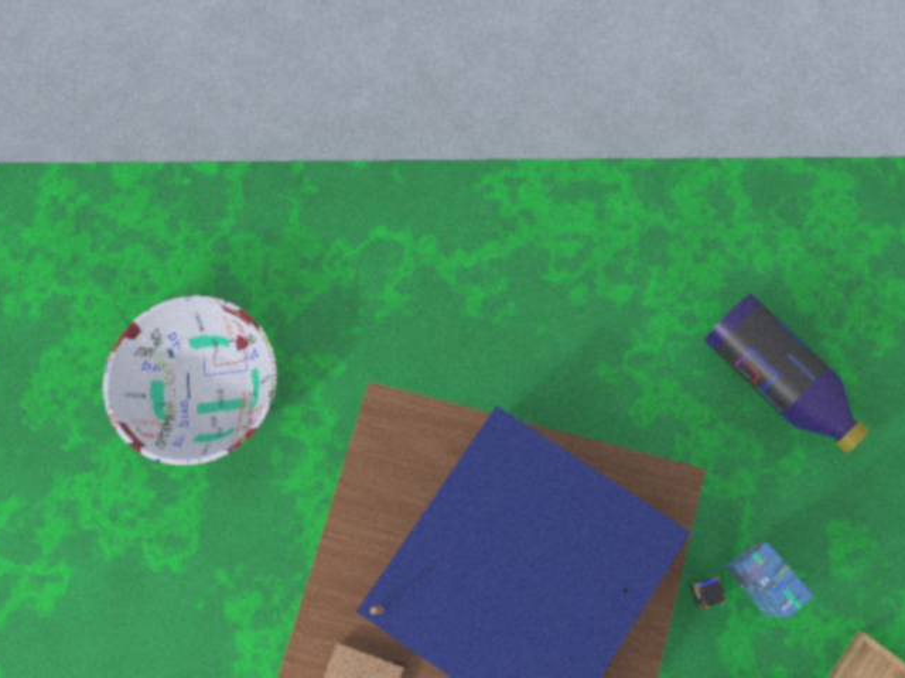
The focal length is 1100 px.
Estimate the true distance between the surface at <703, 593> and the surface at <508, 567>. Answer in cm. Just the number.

17.4

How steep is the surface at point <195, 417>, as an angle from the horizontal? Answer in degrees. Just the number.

2

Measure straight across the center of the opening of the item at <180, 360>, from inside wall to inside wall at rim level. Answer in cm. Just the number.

15.1

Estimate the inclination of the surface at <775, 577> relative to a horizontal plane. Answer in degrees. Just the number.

0

